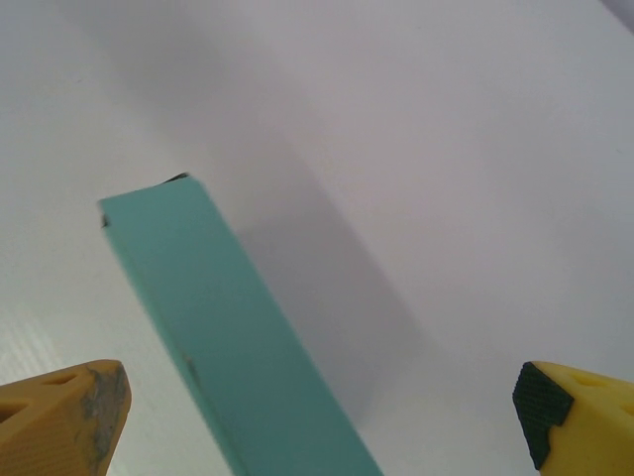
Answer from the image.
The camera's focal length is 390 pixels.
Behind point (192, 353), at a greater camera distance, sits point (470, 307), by 12.6 centimeters.
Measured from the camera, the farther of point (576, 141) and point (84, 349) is point (576, 141).
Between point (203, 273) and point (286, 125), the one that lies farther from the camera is point (286, 125).
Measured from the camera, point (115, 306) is 24.5 centimeters away.
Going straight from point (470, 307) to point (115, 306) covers 23.5 centimeters.
